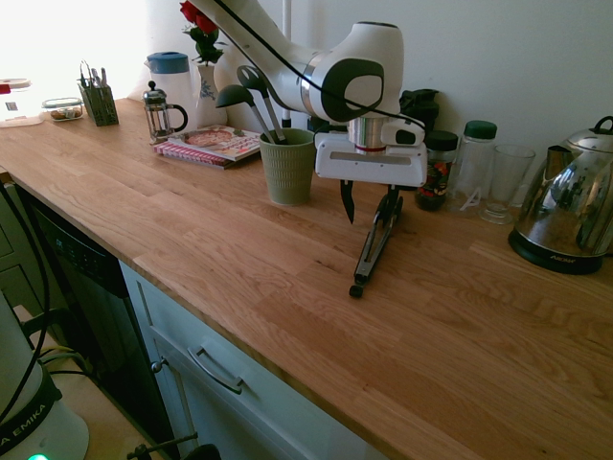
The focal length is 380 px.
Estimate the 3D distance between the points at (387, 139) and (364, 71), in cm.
12.8
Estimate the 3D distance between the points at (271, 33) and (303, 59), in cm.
5.8
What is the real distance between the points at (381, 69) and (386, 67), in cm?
2.1
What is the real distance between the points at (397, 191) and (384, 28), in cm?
26.3
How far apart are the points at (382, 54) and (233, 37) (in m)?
0.21
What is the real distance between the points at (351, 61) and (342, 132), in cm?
16.1
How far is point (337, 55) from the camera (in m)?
0.51
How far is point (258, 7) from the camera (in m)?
0.51
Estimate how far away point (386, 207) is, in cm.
69.7
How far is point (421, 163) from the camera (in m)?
0.62
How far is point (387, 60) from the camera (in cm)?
54.8
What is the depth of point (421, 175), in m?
0.64
